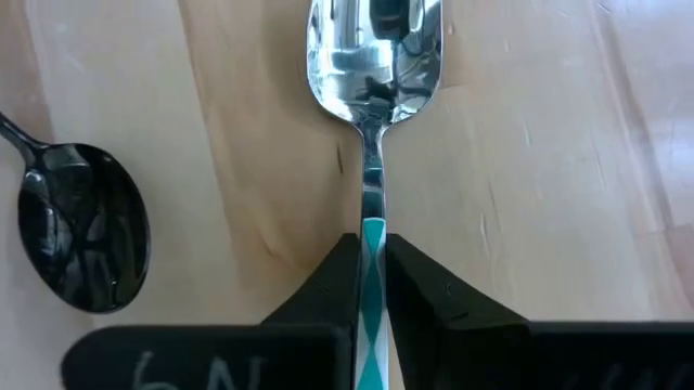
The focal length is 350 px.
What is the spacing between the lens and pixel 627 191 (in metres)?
0.12

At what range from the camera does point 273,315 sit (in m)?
0.06

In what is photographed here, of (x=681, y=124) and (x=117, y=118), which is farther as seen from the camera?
(x=681, y=124)

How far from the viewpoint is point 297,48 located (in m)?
0.11

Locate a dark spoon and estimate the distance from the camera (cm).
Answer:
(80,225), 8.9 cm

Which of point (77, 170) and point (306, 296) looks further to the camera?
point (77, 170)

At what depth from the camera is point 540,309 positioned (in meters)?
0.11

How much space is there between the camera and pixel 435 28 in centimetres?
11.0

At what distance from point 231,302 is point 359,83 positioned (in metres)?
0.07

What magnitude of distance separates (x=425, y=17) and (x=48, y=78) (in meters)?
0.11

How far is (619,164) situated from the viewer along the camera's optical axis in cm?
11.9

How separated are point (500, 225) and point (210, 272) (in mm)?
90

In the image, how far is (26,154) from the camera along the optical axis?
0.301ft

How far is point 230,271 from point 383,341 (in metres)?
0.05

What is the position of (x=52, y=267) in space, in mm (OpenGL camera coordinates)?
(-73, -19, -87)

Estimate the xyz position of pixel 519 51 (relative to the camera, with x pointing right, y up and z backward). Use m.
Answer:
(0.058, 0.047, -0.117)

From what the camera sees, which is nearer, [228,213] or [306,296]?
[306,296]

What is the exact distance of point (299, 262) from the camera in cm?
10.5
